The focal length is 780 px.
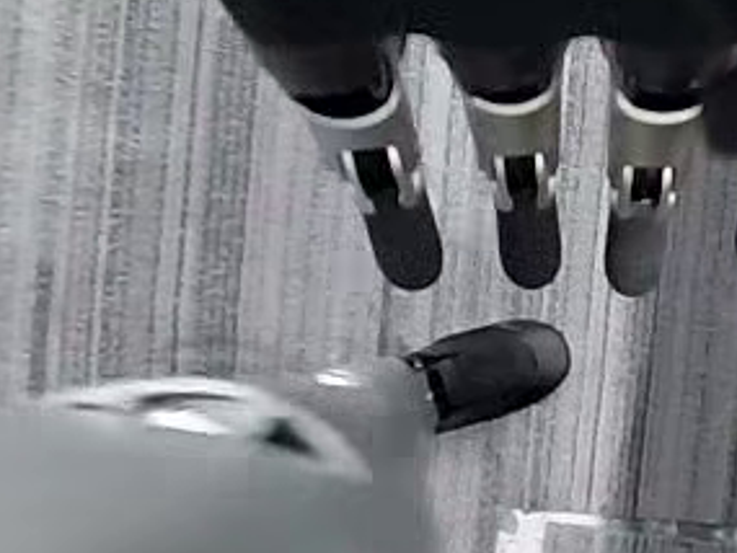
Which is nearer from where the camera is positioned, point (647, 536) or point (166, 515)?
point (166, 515)

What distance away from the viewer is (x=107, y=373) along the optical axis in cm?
64.8

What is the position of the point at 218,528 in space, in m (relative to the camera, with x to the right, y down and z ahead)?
(-0.030, 0.051, 0.163)

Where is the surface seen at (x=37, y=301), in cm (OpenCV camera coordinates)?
(-23.7, 2.4, 66.3)

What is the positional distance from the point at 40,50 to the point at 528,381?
430mm

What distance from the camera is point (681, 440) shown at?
0.576 metres

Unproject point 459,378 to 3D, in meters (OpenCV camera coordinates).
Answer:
(0.062, 0.071, 0.546)

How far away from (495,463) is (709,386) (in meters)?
0.183

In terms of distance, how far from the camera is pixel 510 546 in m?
0.590

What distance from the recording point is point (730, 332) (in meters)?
0.577

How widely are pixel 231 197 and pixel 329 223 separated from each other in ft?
0.243

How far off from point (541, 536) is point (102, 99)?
465mm

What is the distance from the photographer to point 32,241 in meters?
0.666

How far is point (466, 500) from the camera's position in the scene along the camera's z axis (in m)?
0.599

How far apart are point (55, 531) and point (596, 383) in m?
0.501

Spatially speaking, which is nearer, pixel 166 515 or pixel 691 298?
pixel 166 515

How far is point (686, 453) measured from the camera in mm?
575

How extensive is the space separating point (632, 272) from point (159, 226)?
0.523 m

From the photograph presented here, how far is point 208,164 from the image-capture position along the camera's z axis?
0.654 metres

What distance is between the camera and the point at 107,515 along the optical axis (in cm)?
15.3
